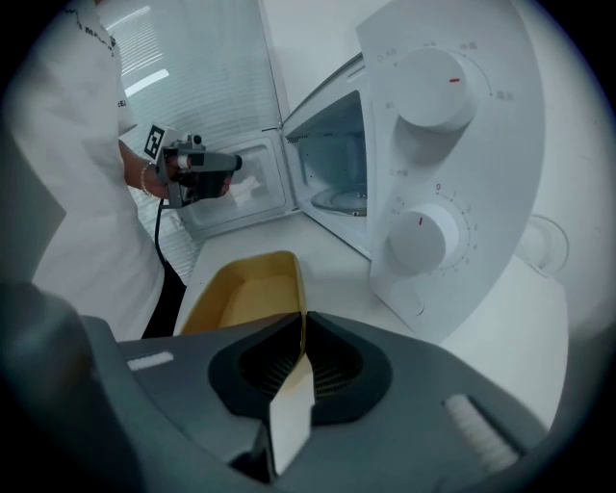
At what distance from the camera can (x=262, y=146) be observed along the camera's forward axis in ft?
1.085

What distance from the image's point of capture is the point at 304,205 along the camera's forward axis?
394mm

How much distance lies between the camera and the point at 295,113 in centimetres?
23.1

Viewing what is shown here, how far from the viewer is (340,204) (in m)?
0.319

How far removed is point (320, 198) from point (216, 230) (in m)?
0.329

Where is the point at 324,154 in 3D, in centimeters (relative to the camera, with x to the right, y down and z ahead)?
(5.3, -28.0, 40.5)

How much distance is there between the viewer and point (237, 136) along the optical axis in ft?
0.975

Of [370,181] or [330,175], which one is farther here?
[330,175]

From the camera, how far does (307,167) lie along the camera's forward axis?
1.338ft

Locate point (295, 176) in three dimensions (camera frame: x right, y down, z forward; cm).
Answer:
(-3.4, -20.0, 40.0)

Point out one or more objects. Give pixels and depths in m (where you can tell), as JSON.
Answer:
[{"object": "white counter", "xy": [332, 265]}, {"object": "microwave door", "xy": [242, 188], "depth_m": 0.378}]

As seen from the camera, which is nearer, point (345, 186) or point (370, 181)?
point (370, 181)

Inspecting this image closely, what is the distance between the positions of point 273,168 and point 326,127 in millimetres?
176

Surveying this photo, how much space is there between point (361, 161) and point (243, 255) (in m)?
0.462

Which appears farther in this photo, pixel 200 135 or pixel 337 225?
pixel 200 135

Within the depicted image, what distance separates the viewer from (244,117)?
42.3 cm

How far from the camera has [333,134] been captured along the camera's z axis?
372 mm
